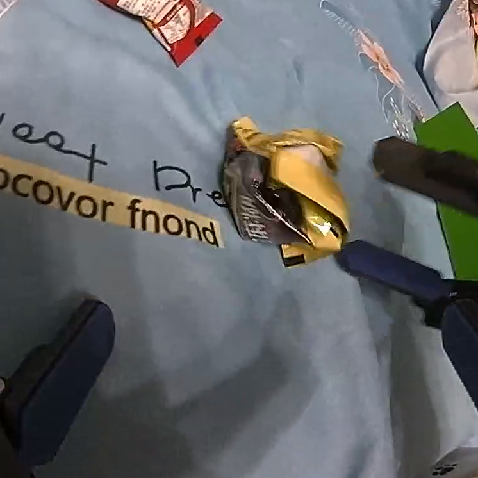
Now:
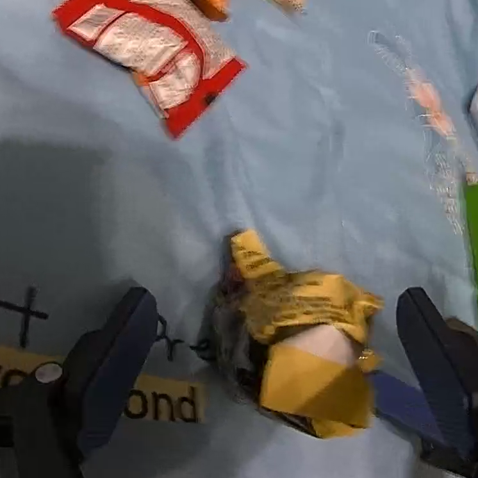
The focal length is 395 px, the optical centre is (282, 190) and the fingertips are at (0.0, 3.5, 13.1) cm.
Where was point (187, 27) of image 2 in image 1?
out of view
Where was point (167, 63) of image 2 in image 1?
[169, 12]
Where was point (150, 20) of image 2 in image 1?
out of view
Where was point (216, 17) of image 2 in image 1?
out of view
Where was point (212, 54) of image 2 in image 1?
[198, 9]
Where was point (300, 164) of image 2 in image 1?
[273, 87]
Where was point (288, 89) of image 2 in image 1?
[255, 37]
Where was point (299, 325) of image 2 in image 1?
[292, 144]
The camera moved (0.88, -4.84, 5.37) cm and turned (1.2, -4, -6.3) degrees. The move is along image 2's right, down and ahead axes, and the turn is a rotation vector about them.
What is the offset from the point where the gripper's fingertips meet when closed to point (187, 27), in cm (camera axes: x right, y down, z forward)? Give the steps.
Match in image 1: out of view, so can't triangulate
Estimated depth ≈ 15.6 cm
Right of the camera ≈ -4.1 cm
Down from the camera ≈ -7.0 cm
Offset = (right, down, depth) − fingertips = (-4.1, -7.0, 15.6) − (0.0, 3.5, 13.1) = (-4.1, -10.5, 2.5) cm
Would the fingertips close on that exact spot? no
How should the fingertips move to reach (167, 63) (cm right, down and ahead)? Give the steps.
Match in image 1: (169, 12)
Lens distortion: too large to triangulate
Estimated depth ≈ 14.7 cm
Right of the camera ≈ -4.6 cm
Down from the camera ≈ -5.1 cm
Offset = (right, down, depth) − fingertips = (-4.6, -5.1, 14.7) − (0.0, 3.5, 13.1) = (-4.6, -8.6, 1.6) cm
Would the fingertips close on that exact spot? no
